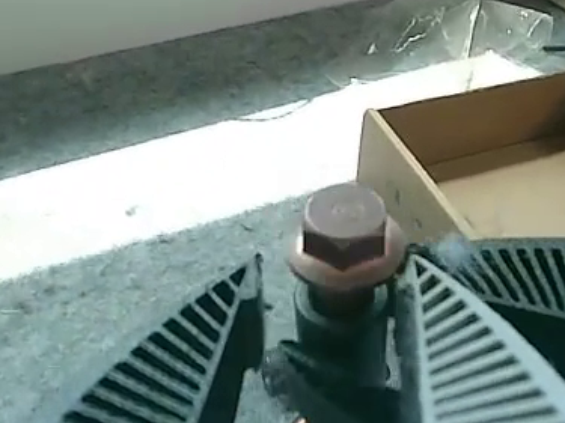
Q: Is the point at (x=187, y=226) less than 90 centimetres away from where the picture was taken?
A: yes
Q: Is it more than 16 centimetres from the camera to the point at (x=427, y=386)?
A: no
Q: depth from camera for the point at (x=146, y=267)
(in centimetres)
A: It's roughly 33.8 centimetres from the lens.
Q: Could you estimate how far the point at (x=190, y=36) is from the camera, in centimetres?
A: It's 51.6 centimetres away.
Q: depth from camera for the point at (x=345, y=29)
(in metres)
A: Looks like 0.530 metres.
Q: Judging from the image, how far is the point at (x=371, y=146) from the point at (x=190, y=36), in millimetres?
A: roughly 227 millimetres
